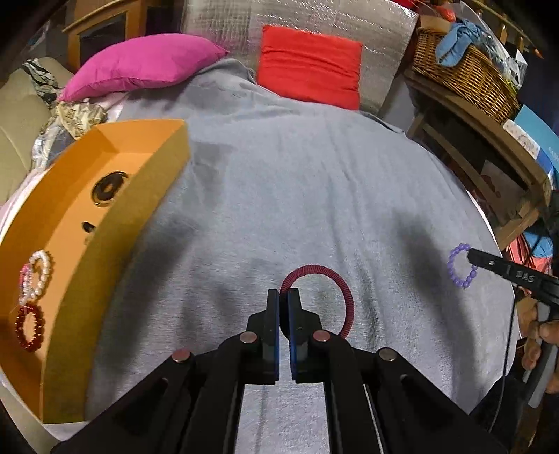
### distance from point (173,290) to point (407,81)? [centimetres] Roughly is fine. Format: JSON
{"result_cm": 113}

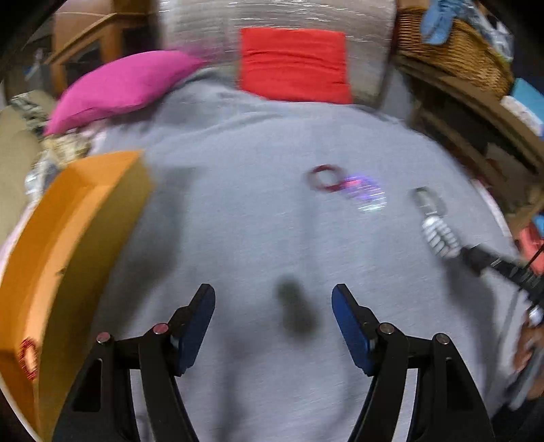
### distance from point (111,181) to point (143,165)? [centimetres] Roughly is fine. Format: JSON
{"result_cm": 10}

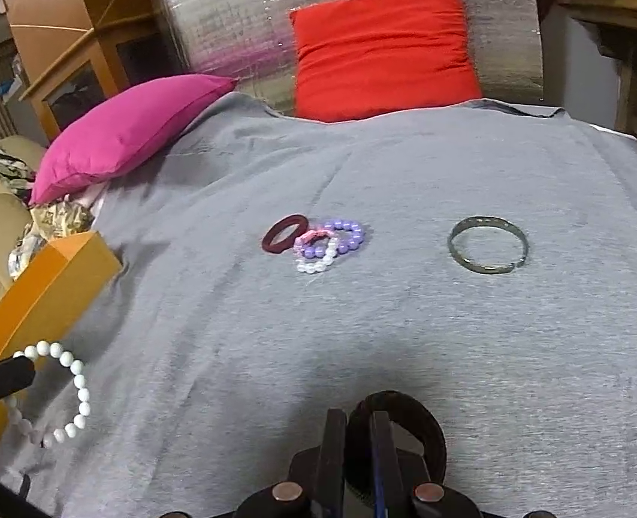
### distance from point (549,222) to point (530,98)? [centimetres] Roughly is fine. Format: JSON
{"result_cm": 72}

